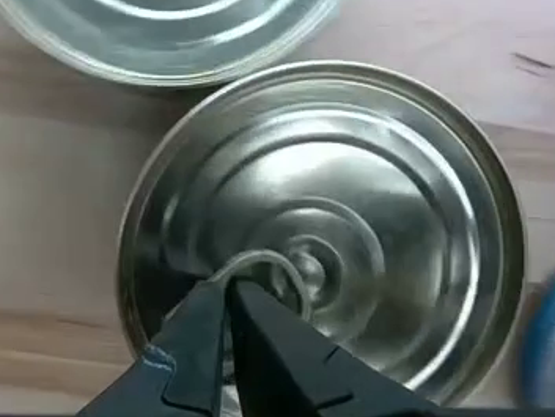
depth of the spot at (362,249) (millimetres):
133
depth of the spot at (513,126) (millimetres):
158
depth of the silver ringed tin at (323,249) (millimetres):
131
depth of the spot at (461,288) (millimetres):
138
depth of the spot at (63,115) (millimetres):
134
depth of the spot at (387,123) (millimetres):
129
